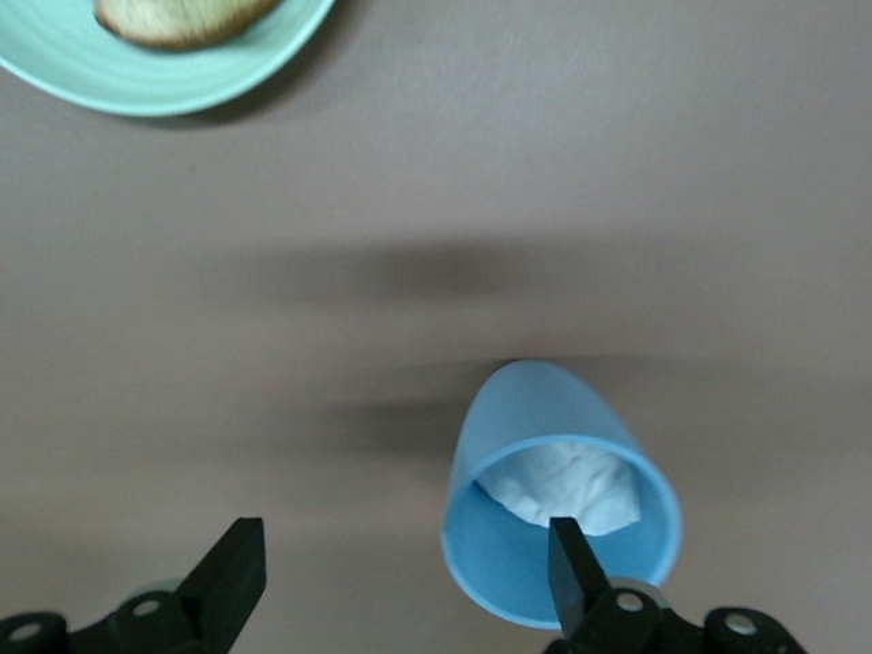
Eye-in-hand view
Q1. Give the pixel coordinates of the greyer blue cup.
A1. <557, 495>

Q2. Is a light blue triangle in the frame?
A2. no

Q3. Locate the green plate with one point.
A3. <82, 75>

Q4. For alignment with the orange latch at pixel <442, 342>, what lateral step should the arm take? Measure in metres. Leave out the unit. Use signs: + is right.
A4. not visible

